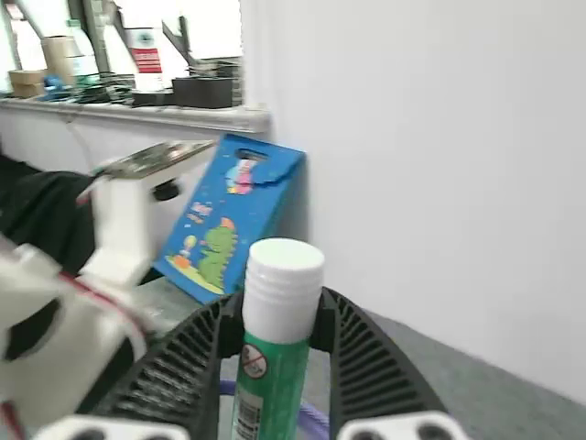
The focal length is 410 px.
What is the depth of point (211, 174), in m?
0.710
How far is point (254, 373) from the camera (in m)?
0.121
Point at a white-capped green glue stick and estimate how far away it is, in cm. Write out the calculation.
Location: (274, 340)
Edge pixels: (243, 337), (308, 343)
Apparent size = sqrt((308 - 243)^2 + (343 - 337)^2) = 65 px
Physical size ≈ 1.9 cm
Distance = focal length * physical size / apparent size = 410 * 1.9 / 65 = 12.0 cm
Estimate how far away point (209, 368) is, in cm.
9.2
